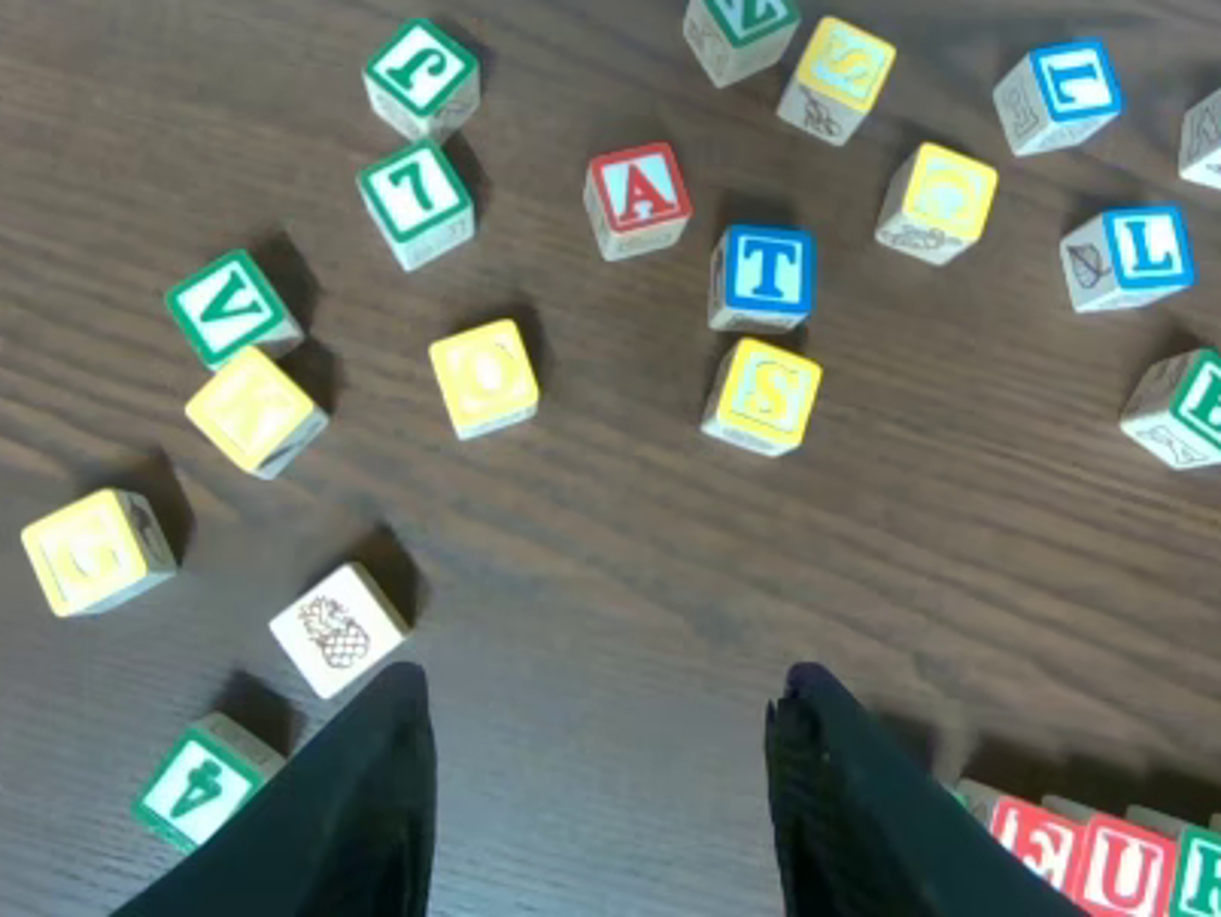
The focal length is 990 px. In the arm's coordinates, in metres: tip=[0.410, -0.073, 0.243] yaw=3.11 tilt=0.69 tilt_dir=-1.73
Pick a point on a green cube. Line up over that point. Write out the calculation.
Green cube: pixel (226, 305)
Where the gripper would land: (511, 636)
Gap right in the image ≈ -0.096 m
Gap up in the image ≈ 0.104 m
Image right, in the arm's axes = (cos(yaw), sin(yaw)) = (cos(3.11), sin(3.11)) = (-1.000, 0.032)
Image up, in the arm's axes = (-sin(yaw), cos(yaw)) = (-0.032, -1.000)
Move = gap right × image right + gap up × image up = -0.096 × (-1.000, 0.032) + 0.104 × (-0.032, -1.000) = (0.093, -0.107) m
New position = tip + move = (0.410, -0.073) + (0.093, -0.107) = (0.503, -0.180) m
Distance to move = √(0.093² + (-0.107)²) = 0.142 m
Lined up already (within 0.02 m)? 0.142 ≥ 0.02, so no
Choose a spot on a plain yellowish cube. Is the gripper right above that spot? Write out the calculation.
Plain yellowish cube: pixel (259, 417)
Where the gripper would land: (511, 636)
Gap right in the image ≈ -0.082 m
Gap up in the image ≈ 0.067 m
Image right, in the arm's axes = (cos(yaw), sin(yaw)) = (cos(3.11), sin(3.11)) = (-1.000, 0.032)
Image up, in the arm's axes = (-sin(yaw), cos(yaw)) = (-0.032, -1.000)
Move = gap right × image right + gap up × image up = -0.082 × (-1.000, 0.032) + 0.067 × (-0.032, -1.000) = (0.080, -0.070) m
New position = tip + move = (0.410, -0.073) + (0.080, -0.070) = (0.490, -0.143) m
Distance to move = √(0.080² + (-0.070)²) = 0.106 m
Lined up (within 0.02 m)? 0.106 ≥ 0.02, so no
